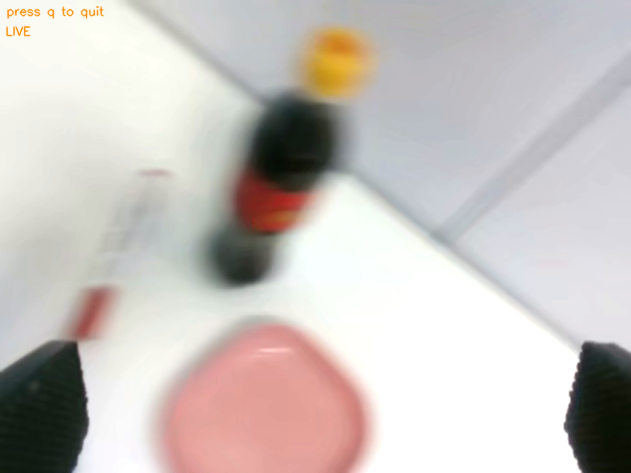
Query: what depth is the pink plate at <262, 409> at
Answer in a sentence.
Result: I'd say 16.8 inches.
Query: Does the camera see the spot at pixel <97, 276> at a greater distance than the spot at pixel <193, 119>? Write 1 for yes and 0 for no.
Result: 0
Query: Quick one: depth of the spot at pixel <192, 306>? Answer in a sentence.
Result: The spot at pixel <192, 306> sits about 17.7 inches away.
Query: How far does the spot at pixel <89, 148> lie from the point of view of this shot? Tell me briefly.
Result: Looks like 19.3 inches.
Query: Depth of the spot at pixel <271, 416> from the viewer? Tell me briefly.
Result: Looks like 16.8 inches.
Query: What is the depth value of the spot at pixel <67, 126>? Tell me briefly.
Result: Estimated at 19.5 inches.
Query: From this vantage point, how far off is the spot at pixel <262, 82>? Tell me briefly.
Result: 21.5 inches from the camera.
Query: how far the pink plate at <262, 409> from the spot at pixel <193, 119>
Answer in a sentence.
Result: That's roughly 10.3 inches.
